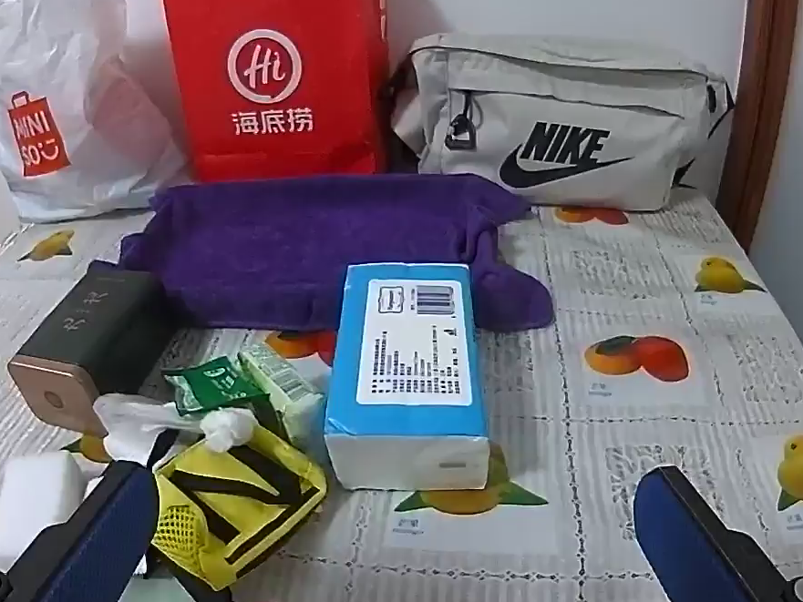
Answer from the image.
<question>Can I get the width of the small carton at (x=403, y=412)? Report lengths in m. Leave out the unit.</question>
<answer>0.086</answer>
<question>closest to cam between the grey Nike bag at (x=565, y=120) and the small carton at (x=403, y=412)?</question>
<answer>small carton</answer>
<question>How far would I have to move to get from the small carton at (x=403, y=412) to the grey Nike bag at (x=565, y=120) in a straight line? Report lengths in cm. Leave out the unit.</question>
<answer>38.9</answer>
